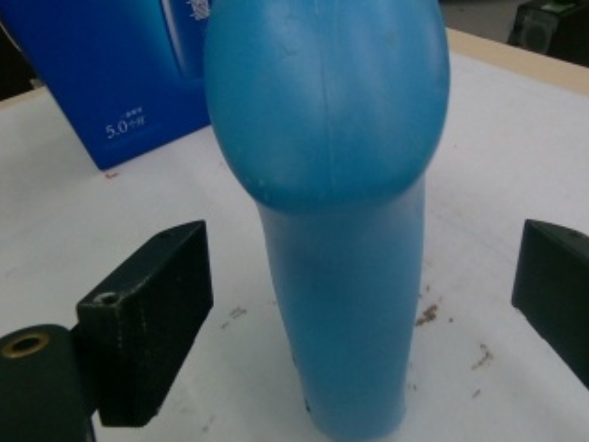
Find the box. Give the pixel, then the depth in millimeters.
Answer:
[124, 70], 310 millimeters

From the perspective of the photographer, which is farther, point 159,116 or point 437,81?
point 159,116

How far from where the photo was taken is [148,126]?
0.34 meters

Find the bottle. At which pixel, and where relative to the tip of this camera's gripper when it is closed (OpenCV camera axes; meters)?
[335, 185], offset (-0.010, -0.013, -0.042)

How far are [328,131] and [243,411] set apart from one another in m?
0.16

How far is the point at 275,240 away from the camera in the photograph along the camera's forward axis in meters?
0.09

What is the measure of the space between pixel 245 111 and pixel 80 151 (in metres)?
0.36

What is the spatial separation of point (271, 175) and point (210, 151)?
0.928 feet

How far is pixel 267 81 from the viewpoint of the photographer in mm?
71

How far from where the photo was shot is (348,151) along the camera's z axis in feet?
0.22

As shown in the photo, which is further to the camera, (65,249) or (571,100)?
(571,100)

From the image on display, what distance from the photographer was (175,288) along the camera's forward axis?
3.28 inches

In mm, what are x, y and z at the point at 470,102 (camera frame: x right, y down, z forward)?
(156, -105, 342)

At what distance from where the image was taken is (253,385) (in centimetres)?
19.4

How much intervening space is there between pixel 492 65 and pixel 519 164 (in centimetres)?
16.4

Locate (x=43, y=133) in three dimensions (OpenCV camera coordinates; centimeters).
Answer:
(-24.5, -8.6, 40.9)

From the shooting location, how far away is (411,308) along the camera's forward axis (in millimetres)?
111

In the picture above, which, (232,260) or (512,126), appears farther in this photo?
(512,126)

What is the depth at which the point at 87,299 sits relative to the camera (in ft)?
0.22
